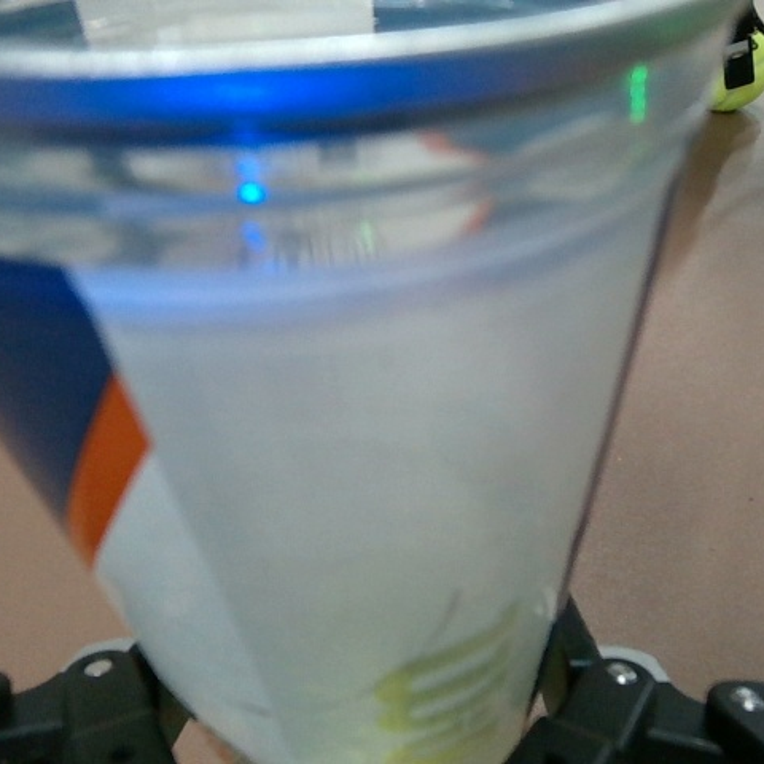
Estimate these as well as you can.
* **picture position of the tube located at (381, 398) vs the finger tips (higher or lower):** higher
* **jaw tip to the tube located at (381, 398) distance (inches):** 2.6
